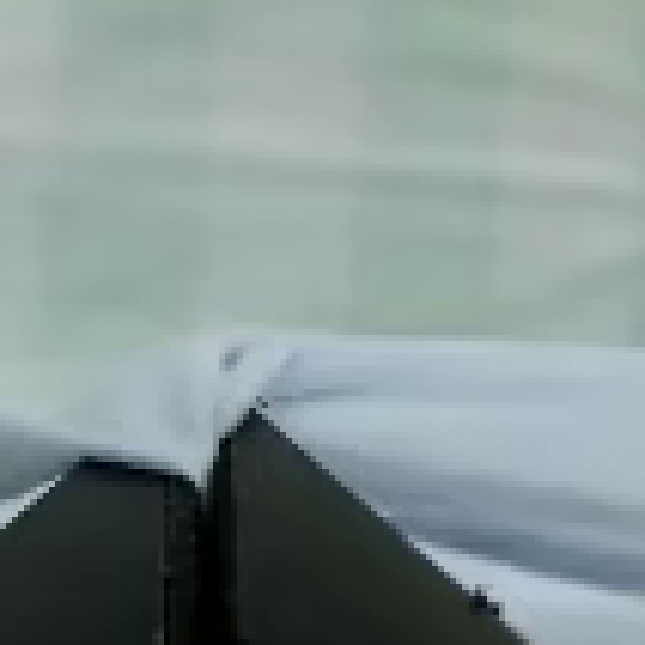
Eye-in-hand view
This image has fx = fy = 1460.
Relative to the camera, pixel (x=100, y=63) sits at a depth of 35cm.
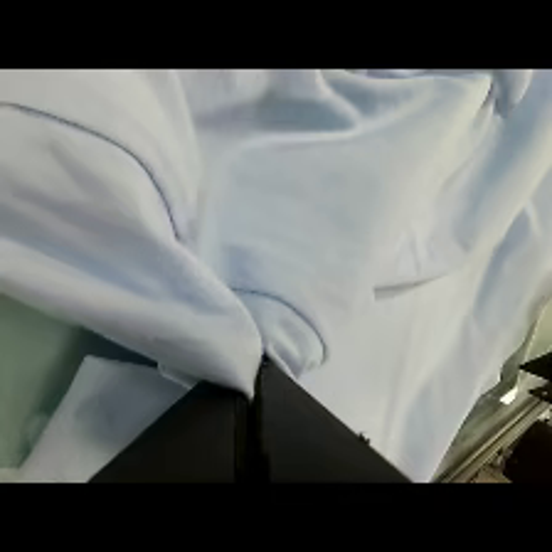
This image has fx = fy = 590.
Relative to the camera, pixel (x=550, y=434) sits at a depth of 66cm.
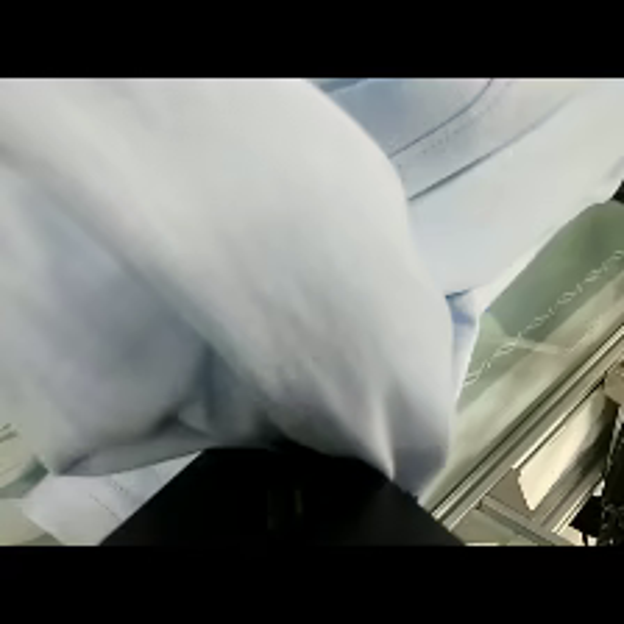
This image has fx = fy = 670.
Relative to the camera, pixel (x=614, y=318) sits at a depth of 51cm.
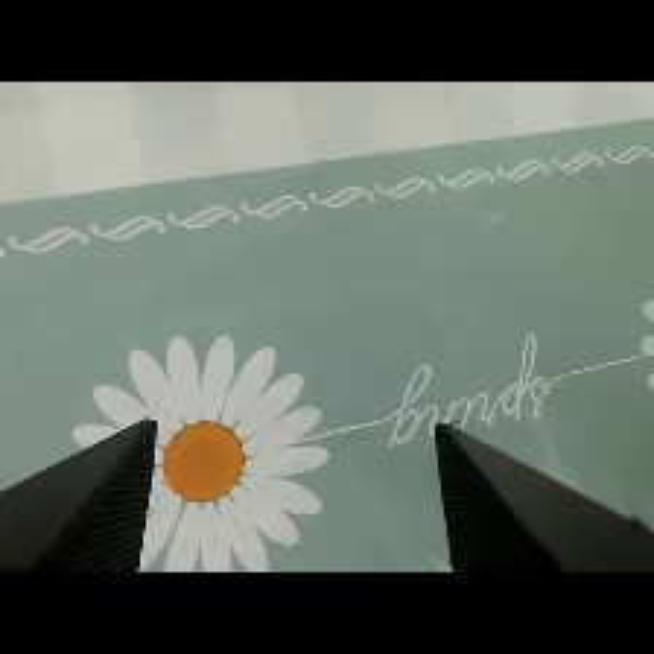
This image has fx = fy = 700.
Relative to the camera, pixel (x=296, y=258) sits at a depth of 34cm.
